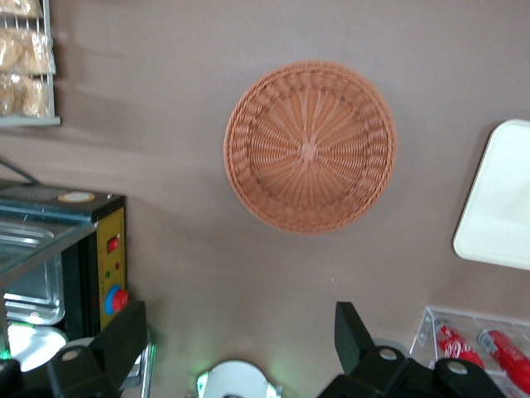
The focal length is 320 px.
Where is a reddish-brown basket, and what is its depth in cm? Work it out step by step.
Location: (310, 138)
Edges: (309, 61), (309, 233)
Span in pixels = 233 - 61 = 172 px
Real span ~ 29.0 cm
Depth = focal length * real span / span in pixels = 320 * 29.0 / 172 = 54.0 cm
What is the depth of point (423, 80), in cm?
55.2
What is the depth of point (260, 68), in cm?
56.5
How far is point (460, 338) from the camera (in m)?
0.61
